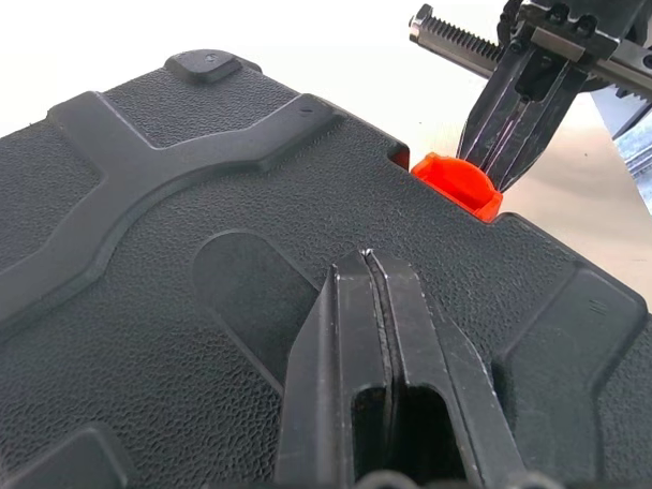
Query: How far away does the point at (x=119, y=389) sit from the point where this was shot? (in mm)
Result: Close to 88 mm.
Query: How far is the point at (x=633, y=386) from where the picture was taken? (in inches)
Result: Looks like 3.6 in.
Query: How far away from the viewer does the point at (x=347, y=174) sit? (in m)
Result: That's 0.128 m.
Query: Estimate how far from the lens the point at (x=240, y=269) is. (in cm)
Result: I'd estimate 10.7 cm.
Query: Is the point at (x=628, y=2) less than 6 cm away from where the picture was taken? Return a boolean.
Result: false
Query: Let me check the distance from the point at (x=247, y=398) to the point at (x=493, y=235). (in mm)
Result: Best guess: 75 mm.
